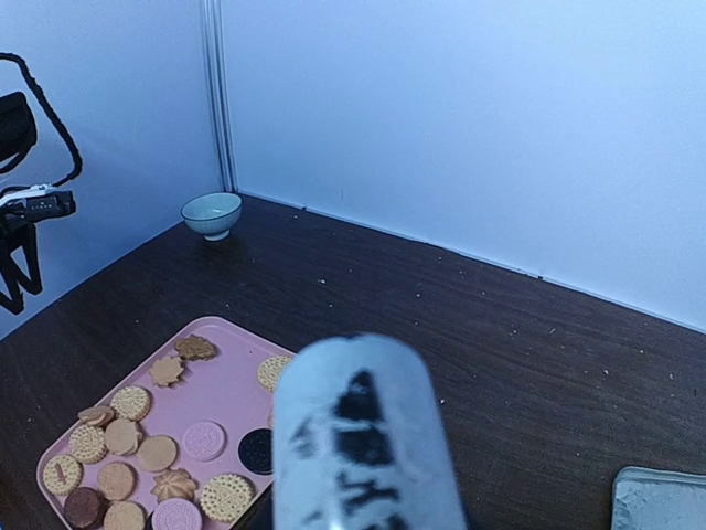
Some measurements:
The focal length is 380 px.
[request] Tell me the distance from the camera to the spot at (115, 377). [cm]
[reply] 37.4
[request] closer to camera: the spot at (207, 105) or the spot at (259, 454)?
[reply] spot at (259, 454)
[request] Of the two, the spot at (505, 420) and the spot at (395, 308), which is closest to the camera?
[reply] spot at (505, 420)
[request] camera to the spot at (623, 373) distance pls
[cm]
[reply] 38.4
[request] Let me check the distance from the spot at (477, 149) to the spot at (505, 420). [cm]
[reply] 39.0
[request] Quick one: depth of the spot at (477, 149), in cm?
[reply] 53.9
